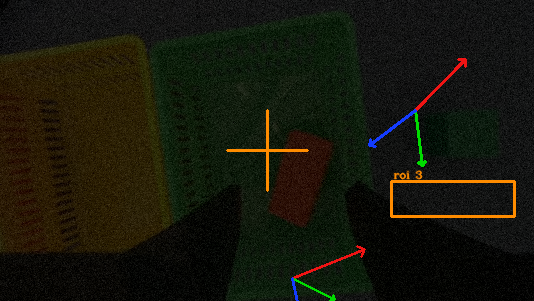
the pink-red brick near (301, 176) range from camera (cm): 19
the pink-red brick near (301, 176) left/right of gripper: right
